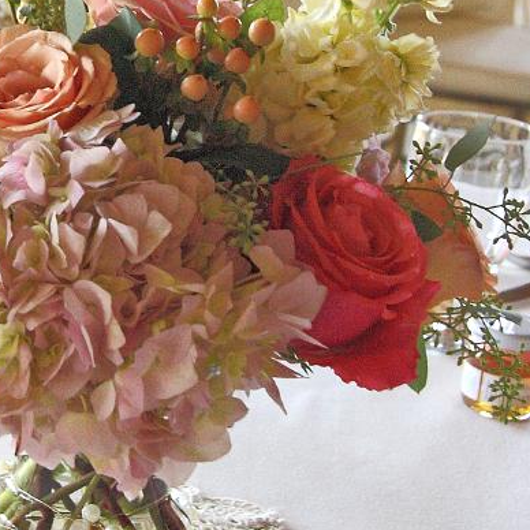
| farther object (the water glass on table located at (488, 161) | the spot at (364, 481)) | water glass on table located at (488, 161) |
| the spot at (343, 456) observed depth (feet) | 5.1 |
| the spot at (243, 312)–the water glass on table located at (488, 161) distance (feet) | 2.0 |
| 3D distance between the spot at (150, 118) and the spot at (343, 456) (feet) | 1.2 |
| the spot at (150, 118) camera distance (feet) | 4.2 |
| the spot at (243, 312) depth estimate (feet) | 4.0 |
